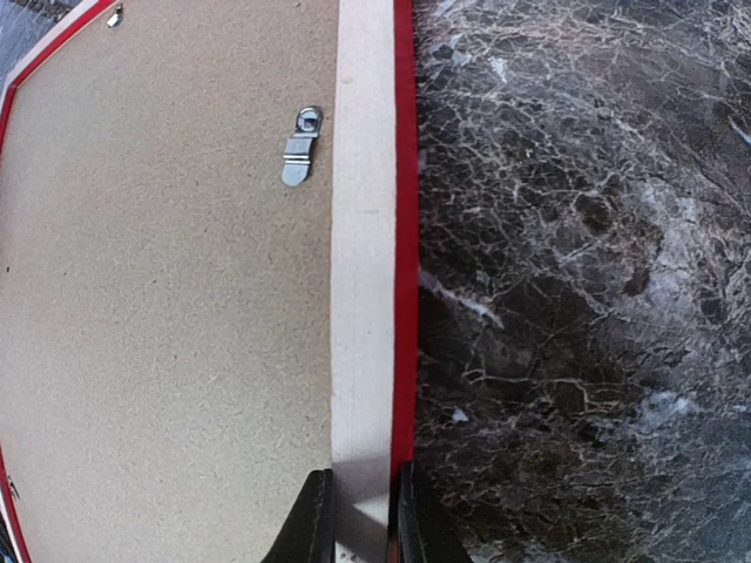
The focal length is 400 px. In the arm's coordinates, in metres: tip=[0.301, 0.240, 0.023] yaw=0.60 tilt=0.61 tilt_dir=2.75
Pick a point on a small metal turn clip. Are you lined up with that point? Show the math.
Small metal turn clip: at (298, 149)
Spot straight below the gripper: (366, 486)
Offset right in the picture ≈ -0.024 m
Offset up in the picture ≈ 0.093 m
Picture right, in the arm's axes = (cos(yaw), sin(yaw)) = (cos(0.60), sin(0.60)) = (0.825, 0.565)
Picture up, in the arm's axes = (-sin(yaw), cos(yaw)) = (-0.565, 0.825)
Move = offset right × picture right + offset up × picture up = -0.024 × (0.825, 0.565) + 0.093 × (-0.565, 0.825) = (-0.072, 0.063) m
Target = tip + move = (0.301, 0.240) + (-0.072, 0.063) = (0.229, 0.303) m
Distance to move = √((-0.072)² + 0.063²) = 0.096 m
Lined up (within 0.02 m)? 0.096 ≥ 0.02, so no
